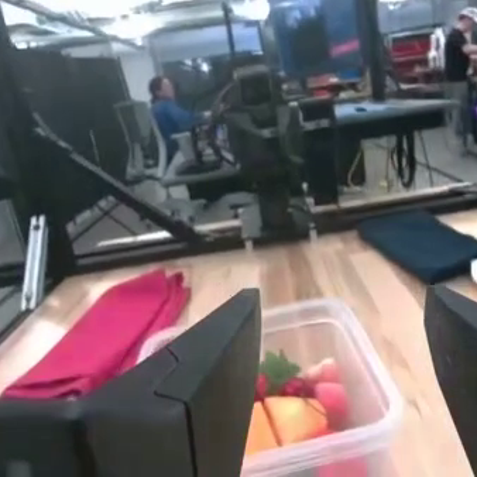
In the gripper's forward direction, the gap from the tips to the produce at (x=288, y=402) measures 0.16 metres.
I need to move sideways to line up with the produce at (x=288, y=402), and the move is 0.02 metres left.
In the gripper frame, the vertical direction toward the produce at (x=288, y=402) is down.
